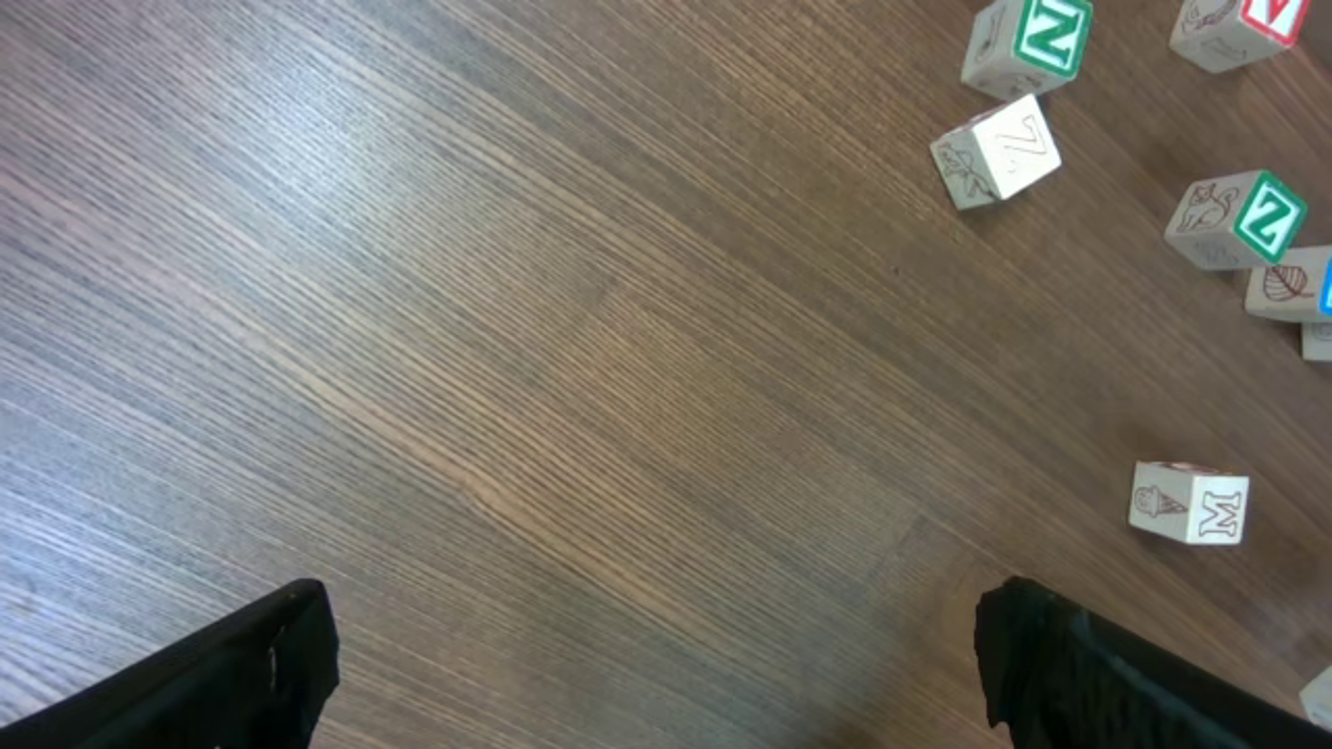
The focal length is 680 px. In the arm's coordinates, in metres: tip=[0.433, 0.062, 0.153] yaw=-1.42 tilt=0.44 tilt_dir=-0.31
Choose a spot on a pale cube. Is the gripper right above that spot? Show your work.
Pale cube: pixel (1191, 500)
Spot straight below the gripper: (575, 437)
Offset right in the picture: about 0.257 m
Offset up in the picture: about -0.029 m
Picture right, in the arm's axes = (cos(yaw), sin(yaw)) = (cos(-1.42), sin(-1.42)) = (0.150, -0.989)
Picture up, in the arm's axes = (-sin(yaw), cos(yaw)) = (0.989, 0.150)
Move = offset right * picture right + offset up * picture up = 0.257 * (0.150, -0.989) + (-0.029) * (0.989, 0.150) = (0.010, -0.259) m
Target = tip + move = (0.433, 0.062) + (0.010, -0.259) = (0.443, -0.197) m
Distance to move = sqrt(0.010^2 + (-0.259)^2) = 0.259 m
Lined up (within 0.02 m)? 0.259 >= 0.02, so no
